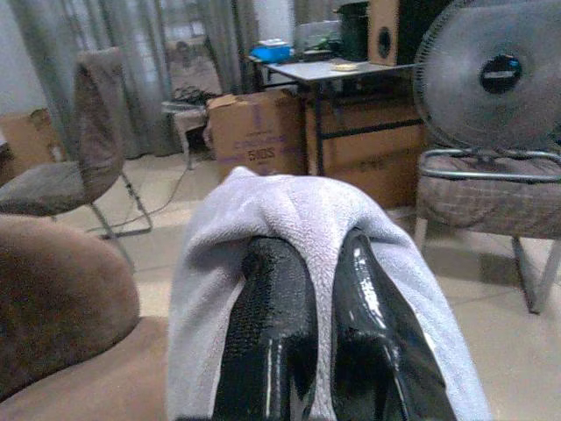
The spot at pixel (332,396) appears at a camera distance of 6.6 cm.
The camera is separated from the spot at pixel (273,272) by 6.9 cm.
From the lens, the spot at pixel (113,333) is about 68.8 cm away.
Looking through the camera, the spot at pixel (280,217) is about 8.2 cm away.
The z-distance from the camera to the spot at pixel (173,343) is 11.7 cm.
